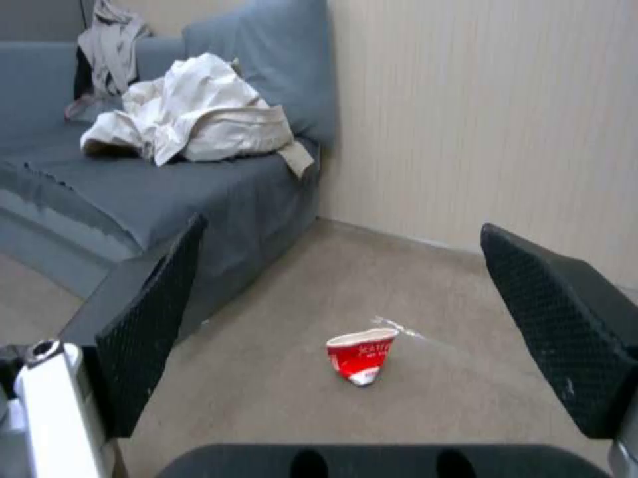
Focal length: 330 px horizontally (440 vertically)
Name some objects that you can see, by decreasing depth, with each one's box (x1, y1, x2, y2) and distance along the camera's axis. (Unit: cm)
gray cloth: [78, 0, 150, 95]; 145.2 cm
blue cushion: [183, 0, 336, 146]; 107.7 cm
white jacket: [80, 53, 313, 177]; 91.1 cm
blue sofa: [0, 0, 335, 337]; 79.5 cm
gray cloth: [0, 123, 316, 250]; 71.4 cm
crumpled red paper cup: [326, 328, 398, 386]; 69.3 cm

